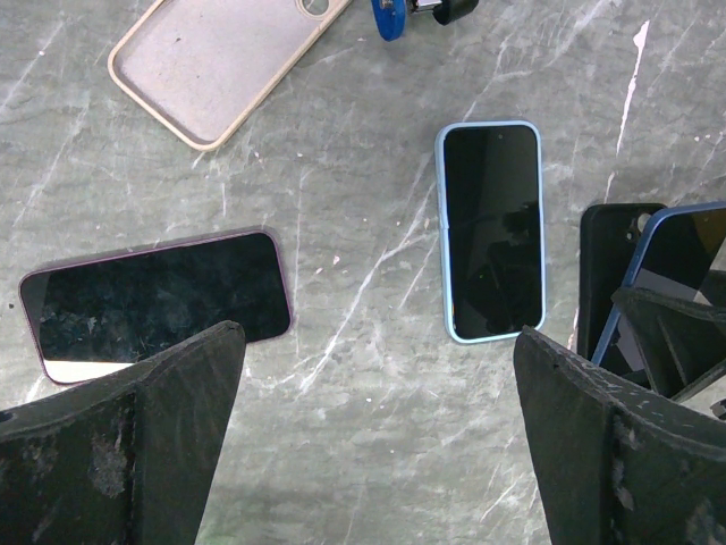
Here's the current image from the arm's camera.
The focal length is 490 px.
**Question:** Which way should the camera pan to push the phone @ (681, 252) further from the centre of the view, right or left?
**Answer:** Left.

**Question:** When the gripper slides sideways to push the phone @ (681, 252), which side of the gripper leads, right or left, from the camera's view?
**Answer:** Right.

